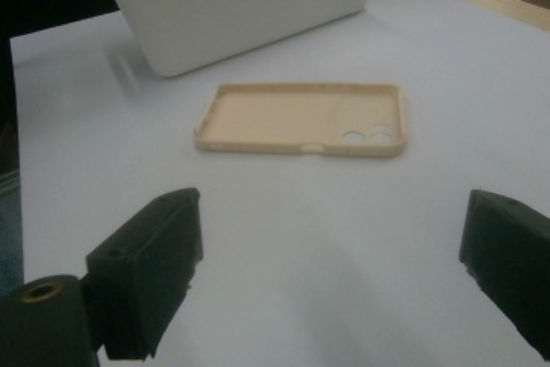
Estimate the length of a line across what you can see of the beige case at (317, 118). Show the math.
Real span ≈ 17.0 cm
Opposite edges: (207, 115), (404, 121)
Apparent span = √((404 - 207)² + (121 - 115)²) = 197 px
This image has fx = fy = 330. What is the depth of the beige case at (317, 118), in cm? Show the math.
Depth = focal length × real span / apparent span = 330 × 17.0 / 197 = 28.5 cm
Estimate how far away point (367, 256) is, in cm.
19.8
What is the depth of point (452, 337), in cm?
16.6
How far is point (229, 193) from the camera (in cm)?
23.9
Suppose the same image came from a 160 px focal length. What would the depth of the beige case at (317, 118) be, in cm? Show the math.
Depth = focal length × real span / apparent span = 160 × 17.0 / 197 = 13.8 cm
